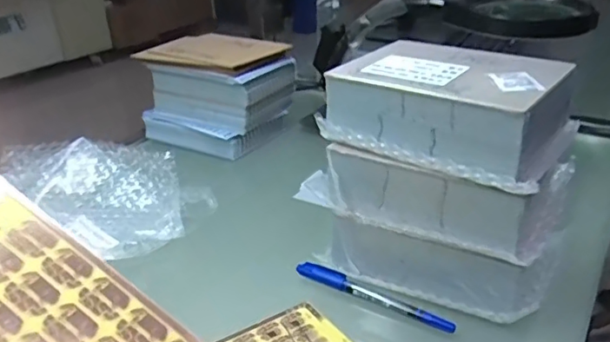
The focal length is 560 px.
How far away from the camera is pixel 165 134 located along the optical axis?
737mm

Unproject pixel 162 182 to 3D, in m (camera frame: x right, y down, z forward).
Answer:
(-0.149, 0.012, 0.590)

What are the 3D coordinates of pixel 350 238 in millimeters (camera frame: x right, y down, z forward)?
(38, 56, 465)

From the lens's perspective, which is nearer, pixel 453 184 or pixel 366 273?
pixel 453 184

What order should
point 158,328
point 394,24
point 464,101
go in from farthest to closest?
point 394,24 > point 464,101 > point 158,328

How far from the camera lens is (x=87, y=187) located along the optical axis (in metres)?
0.57

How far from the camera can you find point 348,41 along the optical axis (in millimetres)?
756

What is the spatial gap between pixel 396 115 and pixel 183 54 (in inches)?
14.65

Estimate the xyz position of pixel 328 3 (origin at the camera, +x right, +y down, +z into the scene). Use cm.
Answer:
(4.2, -30.5, 102.6)

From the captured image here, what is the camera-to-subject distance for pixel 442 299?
43.6 cm

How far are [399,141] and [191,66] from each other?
0.36 m

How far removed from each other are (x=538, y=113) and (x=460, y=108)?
2.15 inches

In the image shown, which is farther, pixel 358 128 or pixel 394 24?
pixel 394 24

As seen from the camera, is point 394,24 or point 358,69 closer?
point 358,69

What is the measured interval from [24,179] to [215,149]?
22.0 cm

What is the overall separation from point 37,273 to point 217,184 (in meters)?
0.50

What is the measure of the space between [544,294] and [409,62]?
216 mm

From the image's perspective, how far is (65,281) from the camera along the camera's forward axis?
0.752 feet

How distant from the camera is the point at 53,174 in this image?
1.879 ft

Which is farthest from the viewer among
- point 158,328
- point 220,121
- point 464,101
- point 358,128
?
point 220,121

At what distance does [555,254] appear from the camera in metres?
0.48

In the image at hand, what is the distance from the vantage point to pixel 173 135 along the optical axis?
2.407 feet

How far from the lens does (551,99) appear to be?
15.69 inches
